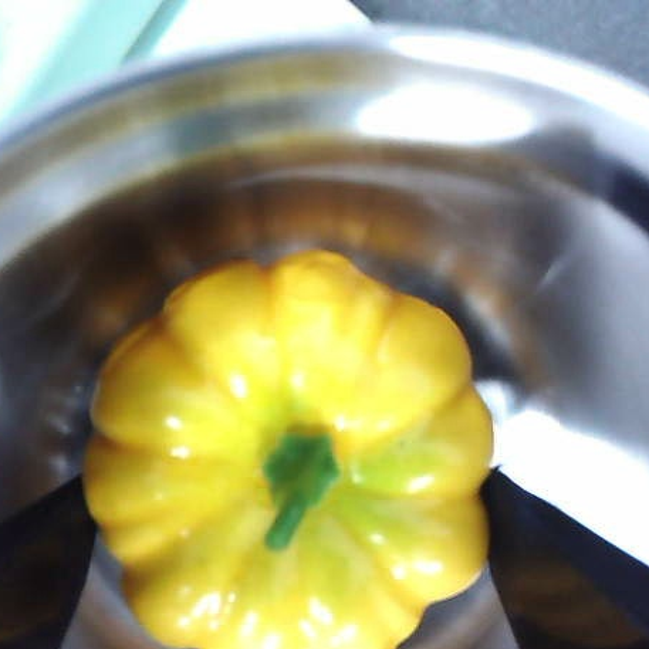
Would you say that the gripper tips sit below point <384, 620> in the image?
no

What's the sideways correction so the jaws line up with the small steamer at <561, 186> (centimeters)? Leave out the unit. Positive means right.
5.0

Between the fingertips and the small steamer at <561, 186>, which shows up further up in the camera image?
the small steamer at <561, 186>

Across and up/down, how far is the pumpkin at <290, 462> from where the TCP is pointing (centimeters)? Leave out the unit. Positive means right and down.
0.0, -1.9

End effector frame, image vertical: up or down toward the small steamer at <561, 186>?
up

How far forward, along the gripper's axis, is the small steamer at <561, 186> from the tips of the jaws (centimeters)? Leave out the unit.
1.8

